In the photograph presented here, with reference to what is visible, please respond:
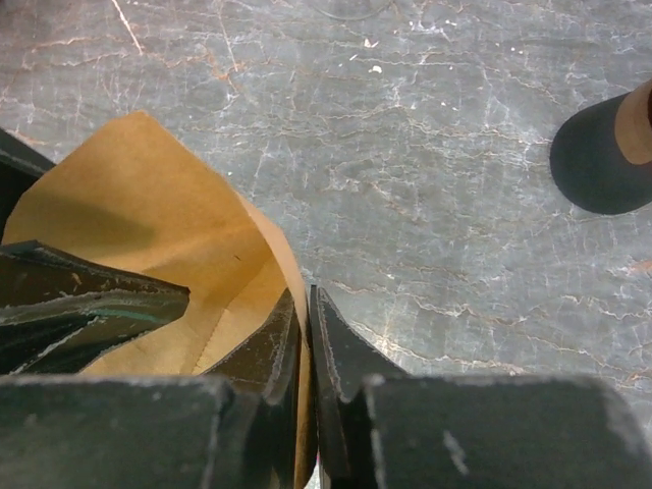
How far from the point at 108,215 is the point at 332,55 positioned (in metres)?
0.307

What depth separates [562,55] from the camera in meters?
0.380

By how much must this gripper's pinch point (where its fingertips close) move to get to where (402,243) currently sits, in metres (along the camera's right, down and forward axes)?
(0.070, -0.018, 0.216)

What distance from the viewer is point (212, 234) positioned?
0.476 feet

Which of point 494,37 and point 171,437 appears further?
point 494,37

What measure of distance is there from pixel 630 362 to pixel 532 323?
0.081 m

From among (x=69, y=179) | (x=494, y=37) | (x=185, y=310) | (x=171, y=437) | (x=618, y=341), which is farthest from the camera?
(x=494, y=37)

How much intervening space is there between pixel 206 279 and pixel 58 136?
32.4 cm

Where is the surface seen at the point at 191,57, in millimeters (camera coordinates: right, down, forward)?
(-121, -167, 386)

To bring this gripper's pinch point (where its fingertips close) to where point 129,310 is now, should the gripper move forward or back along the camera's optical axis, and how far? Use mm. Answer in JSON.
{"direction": "back", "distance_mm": 30}

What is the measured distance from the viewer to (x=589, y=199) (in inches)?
13.77

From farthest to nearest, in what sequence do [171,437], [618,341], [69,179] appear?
1. [618,341]
2. [69,179]
3. [171,437]

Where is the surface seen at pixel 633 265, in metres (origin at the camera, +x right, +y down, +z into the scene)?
(0.248, 0.017, 0.361)

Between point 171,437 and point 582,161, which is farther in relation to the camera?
point 582,161

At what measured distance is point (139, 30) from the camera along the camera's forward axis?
390mm

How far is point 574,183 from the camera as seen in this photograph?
0.351m

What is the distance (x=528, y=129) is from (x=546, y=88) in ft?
0.133

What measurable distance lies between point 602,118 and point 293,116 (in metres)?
0.233

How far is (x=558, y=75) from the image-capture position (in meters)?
0.378

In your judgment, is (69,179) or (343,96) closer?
(69,179)

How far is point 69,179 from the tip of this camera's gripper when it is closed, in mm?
79

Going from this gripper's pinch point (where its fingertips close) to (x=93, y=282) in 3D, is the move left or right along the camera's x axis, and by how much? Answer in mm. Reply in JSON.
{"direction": "left", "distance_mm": 48}

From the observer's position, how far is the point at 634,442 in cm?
3.3

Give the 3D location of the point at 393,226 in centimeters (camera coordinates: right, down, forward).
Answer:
(5.6, -1.5, 36.7)

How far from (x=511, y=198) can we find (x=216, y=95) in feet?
0.876

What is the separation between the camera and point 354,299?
1.186ft

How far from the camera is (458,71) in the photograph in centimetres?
38.0
